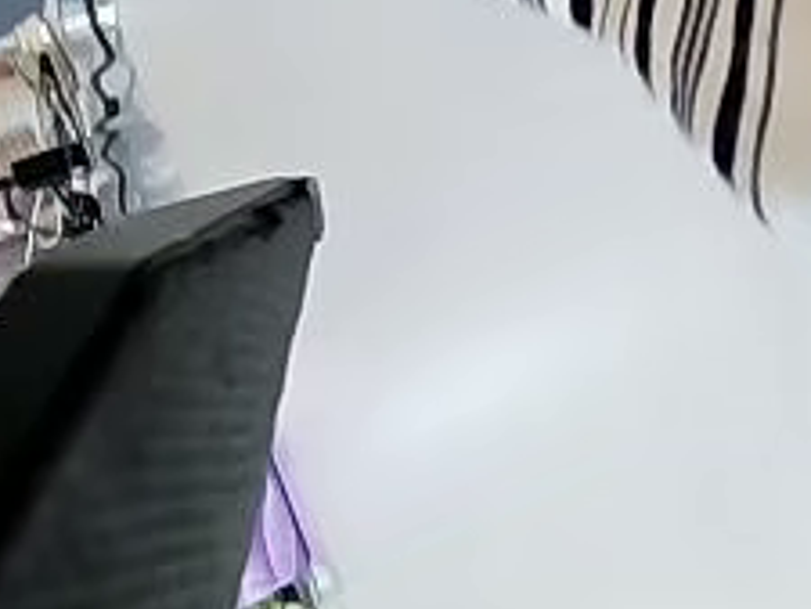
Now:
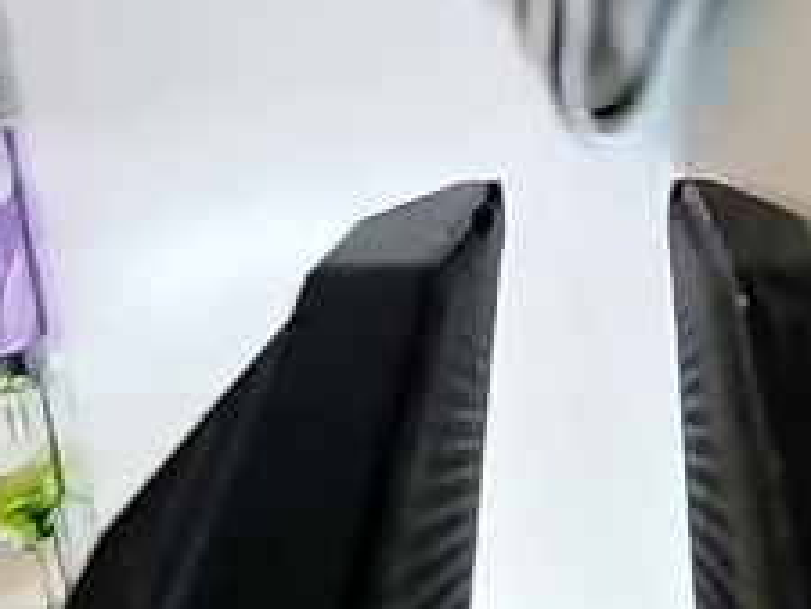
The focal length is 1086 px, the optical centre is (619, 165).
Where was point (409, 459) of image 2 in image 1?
on the gripper
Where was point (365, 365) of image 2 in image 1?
on the gripper
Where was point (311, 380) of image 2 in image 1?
on the gripper
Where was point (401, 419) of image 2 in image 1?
on the gripper
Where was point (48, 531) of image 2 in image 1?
out of view
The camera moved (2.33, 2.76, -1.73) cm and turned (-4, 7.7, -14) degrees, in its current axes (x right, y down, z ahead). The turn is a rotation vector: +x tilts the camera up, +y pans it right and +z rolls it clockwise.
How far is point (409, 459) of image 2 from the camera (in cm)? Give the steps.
In image 1: it moves with the camera, so can't triangulate
Estimated depth ~ 6.3 cm
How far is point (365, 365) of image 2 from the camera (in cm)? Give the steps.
In image 1: it moves with the camera, so can't triangulate
Estimated depth ~ 6.8 cm
